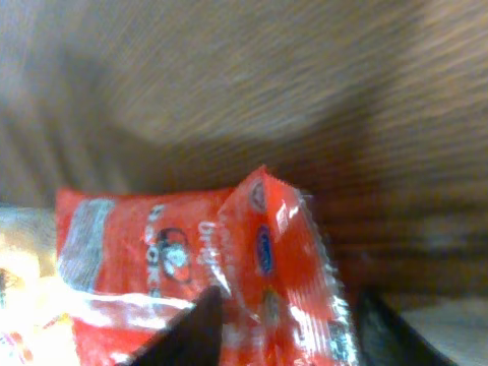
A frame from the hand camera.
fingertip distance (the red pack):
0.02 m
